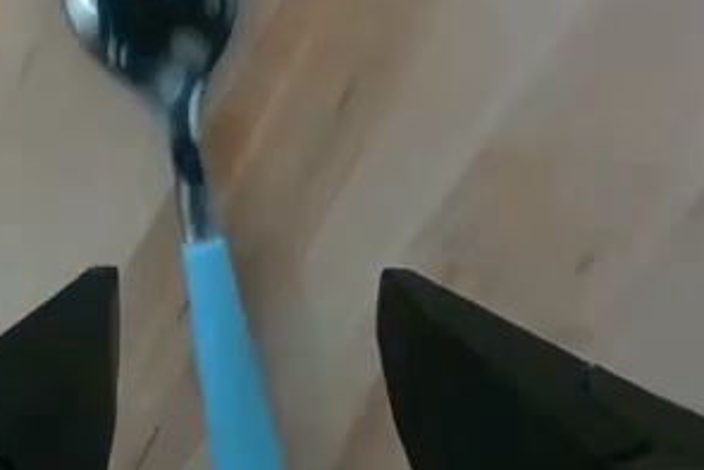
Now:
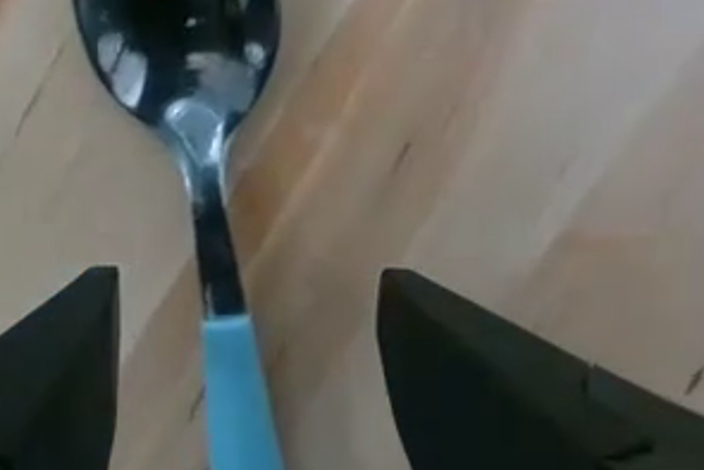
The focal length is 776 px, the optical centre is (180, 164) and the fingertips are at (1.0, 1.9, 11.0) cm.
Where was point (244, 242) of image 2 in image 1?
[216, 179]
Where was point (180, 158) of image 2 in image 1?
[159, 115]
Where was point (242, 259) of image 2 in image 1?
[215, 193]
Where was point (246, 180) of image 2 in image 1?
[215, 124]
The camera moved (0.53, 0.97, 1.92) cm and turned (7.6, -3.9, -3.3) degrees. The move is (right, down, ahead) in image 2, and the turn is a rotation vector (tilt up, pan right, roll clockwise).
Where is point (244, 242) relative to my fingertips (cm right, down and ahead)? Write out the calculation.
In image 1: (216, 179)
Lens distortion: small
Corrected for the turn = (216, 179) rotated by (-7.6, 3.9, 3.3) degrees = (266, 287)
Parallax in y = 287 − 242 = 45 px
Pixels from centre = 287 − 164 = 123 px
Depth = (focal length × move down − pixels from centre × move ahead) ÷ parallax = (776 × 0.97 − 123 × 1.92) ÷ 45 = (752.72 − 236.16) ÷ 45 = 516.56 ÷ 45 = 11.5 cm
Right of the camera = (x − centre x) × depth ÷ focal length = (244 − 180) × 11.5 ÷ 776 = 0.9 cm
Down from the camera = (y − centre y) × depth ÷ focal length = (242 − 164) × 11.5 ÷ 776 = 1.2 cm
Offset = (right, down, depth) − fingertips = (0.9, 1.2, 11.5) − (1.0, 1.9, 11.0) = (-0.1, -0.7, 0.5) cm
Between the fingers? maybe
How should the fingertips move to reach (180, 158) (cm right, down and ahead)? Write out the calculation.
In image 1: (159, 115)
Lens distortion: small
Corrected for the turn = (159, 115) rotated by (-7.6, 3.9, 3.3) degrees = (212, 218)
Parallax in y = 218 − 158 = 60 px
Pixels from centre = 218 − 164 = 54 px
Depth = (focal length × move down − pixels from centre × move ahead) ÷ parallax = (776 × 0.97 − 54 × 1.92) ÷ 60 = (752.72 − 103.68) ÷ 60 = 649.04 ÷ 60 = 10.8 cm
Right of the camera = (x − centre x) × depth ÷ focal length = (180 − 180) × 10.8 ÷ 776 = 0.0 cm
Down from the camera = (y − centre y) × depth ÷ focal length = (158 − 164) × 10.8 ÷ 776 = -0.1 cm
Offset = (right, down, depth) − fingertips = (0.0, -0.1, 10.8) − (1.0, 1.9, 11.0) = (-1.0, -2.0, -0.2) cm
Between the fingers? no
